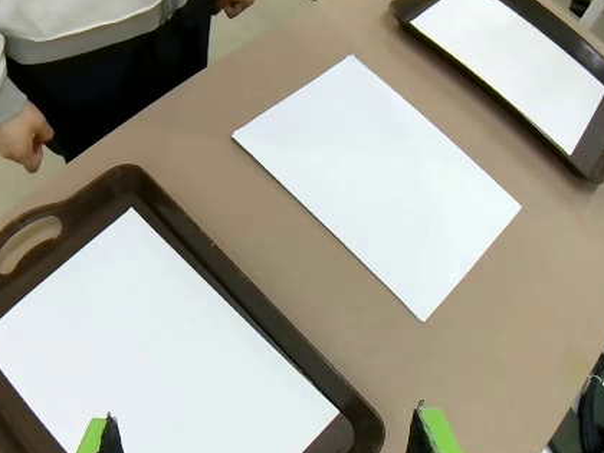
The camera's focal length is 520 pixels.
Prompt: What distance separates the spot at column 440, row 353 from the camera?
Response: roughly 20.4 in

Prompt: depth from camera for the spot at column 242, row 102
Response: roughly 24.1 in

Prompt: Roughly how far is the spot at column 584, row 128 from the spot at column 440, row 353 in the actual scene?
Response: roughly 17.2 in

Prompt: Which lies at the greater depth: the spot at column 540, row 140 or the spot at column 420, row 399?
Response: the spot at column 540, row 140

Prompt: For this image, determine the depth of the spot at column 531, row 226.
Response: roughly 24.0 in

Prompt: Estimate the extra distance from the camera to the spot at column 584, row 128 compared with the spot at column 177, row 160.
Response: roughly 5.2 in

